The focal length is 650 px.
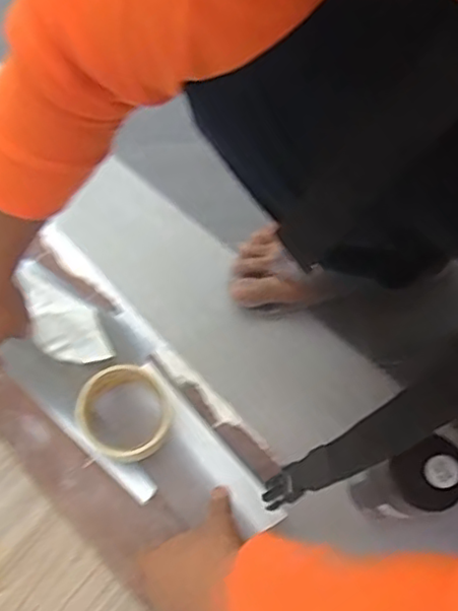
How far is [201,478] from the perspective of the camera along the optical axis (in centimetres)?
65.6

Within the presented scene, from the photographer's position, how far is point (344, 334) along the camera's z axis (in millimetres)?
718

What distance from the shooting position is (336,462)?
52.8 centimetres

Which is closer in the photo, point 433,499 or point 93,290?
point 433,499

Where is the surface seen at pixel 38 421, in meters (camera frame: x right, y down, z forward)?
(-0.201, 0.123, 0.668)

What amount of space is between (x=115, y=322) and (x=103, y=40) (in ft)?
1.30

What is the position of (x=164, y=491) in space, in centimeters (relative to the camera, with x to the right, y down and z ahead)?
(-6.6, 19.1, 64.9)

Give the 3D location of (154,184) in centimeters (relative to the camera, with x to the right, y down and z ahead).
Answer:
(-8.7, -13.9, 75.7)

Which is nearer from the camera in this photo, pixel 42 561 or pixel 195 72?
pixel 195 72

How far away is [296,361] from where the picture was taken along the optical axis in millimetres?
710

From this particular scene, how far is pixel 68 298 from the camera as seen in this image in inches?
27.63

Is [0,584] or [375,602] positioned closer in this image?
[375,602]

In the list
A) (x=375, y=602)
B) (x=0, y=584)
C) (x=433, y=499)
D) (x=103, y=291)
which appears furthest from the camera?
(x=103, y=291)

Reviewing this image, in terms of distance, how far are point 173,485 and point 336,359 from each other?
0.22m

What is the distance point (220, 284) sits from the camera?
0.75 metres

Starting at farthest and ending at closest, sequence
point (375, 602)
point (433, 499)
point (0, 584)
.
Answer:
point (0, 584)
point (433, 499)
point (375, 602)

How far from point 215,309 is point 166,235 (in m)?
0.10

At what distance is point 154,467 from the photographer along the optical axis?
65.8cm

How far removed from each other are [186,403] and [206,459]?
2.42 inches

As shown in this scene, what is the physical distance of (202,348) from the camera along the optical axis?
0.71m

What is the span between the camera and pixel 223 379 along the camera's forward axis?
700mm

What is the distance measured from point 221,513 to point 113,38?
38.1 cm

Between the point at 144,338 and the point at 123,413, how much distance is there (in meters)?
0.09
